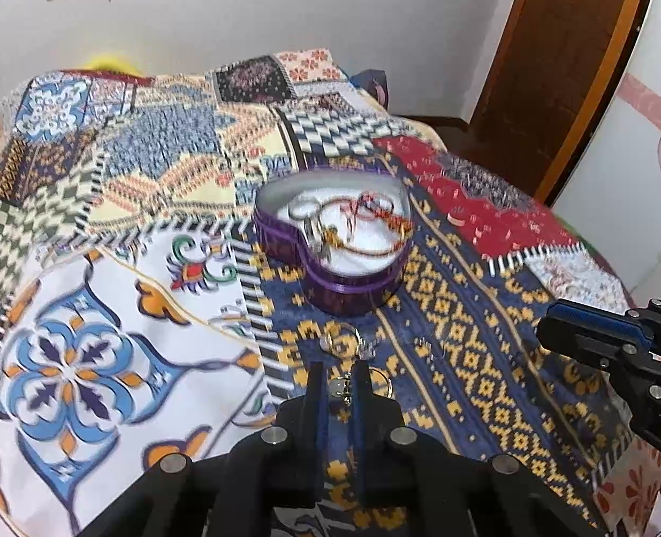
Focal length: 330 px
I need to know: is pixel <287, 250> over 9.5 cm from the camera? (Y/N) Y
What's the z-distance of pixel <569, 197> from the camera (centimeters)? 94.6 cm
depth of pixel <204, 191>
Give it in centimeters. 22.5 cm
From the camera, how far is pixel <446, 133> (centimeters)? 192.6 cm
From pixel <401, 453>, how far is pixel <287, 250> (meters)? 0.142 m
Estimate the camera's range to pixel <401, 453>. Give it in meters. 0.069 m
